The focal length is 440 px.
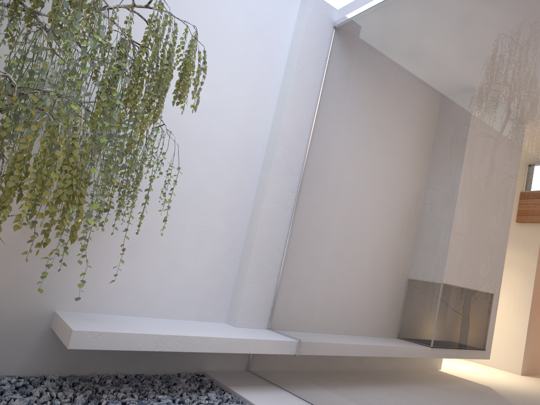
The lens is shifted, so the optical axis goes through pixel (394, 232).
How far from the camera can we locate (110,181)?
96.2 inches

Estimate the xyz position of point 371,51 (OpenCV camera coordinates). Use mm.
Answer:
(-216, -1464, 3586)

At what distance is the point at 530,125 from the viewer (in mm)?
2355

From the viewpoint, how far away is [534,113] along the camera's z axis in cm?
236

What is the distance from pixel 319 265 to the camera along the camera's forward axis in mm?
3427

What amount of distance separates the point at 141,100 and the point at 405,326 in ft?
6.17

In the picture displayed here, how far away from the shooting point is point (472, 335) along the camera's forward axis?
2320 mm

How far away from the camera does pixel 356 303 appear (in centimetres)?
302

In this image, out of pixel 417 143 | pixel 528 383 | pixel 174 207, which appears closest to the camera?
pixel 528 383

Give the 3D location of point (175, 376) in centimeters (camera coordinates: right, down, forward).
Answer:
(-163, 108, 334)

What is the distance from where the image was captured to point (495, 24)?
2693 mm

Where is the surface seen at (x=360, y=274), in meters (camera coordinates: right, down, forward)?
(-0.23, 0.29, 3.06)

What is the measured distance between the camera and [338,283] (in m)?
3.21

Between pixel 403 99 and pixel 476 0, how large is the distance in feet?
2.54

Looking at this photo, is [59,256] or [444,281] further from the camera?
[59,256]

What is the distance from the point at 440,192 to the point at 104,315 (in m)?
2.42

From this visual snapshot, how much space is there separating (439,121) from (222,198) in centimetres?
191

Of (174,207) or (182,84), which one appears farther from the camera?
(174,207)

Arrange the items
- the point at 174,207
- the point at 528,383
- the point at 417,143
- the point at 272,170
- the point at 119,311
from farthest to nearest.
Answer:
the point at 272,170
the point at 174,207
the point at 119,311
the point at 417,143
the point at 528,383

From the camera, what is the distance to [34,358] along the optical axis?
9.29 ft

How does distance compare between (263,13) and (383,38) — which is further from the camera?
(263,13)

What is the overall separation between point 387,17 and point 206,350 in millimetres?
2804

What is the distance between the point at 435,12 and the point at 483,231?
1.71 meters
